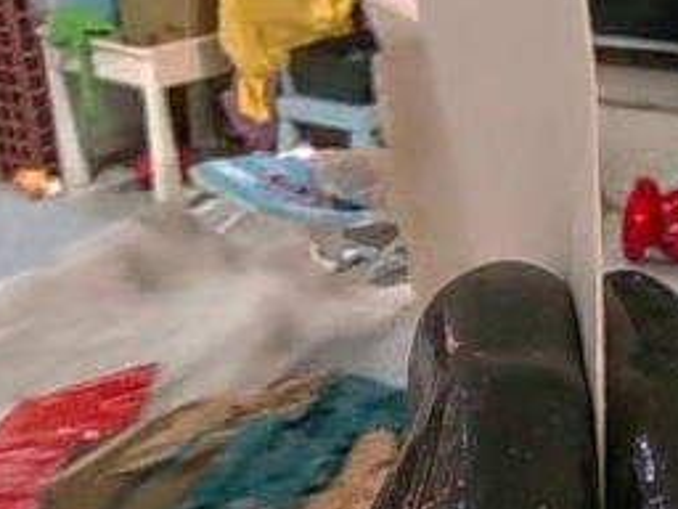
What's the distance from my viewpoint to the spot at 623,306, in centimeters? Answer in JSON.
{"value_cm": 8.4}
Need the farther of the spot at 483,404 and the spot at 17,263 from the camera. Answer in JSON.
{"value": "spot at 17,263"}
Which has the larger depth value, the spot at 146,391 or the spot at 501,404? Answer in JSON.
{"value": "spot at 146,391"}
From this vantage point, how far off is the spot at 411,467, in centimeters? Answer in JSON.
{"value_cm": 7.1}
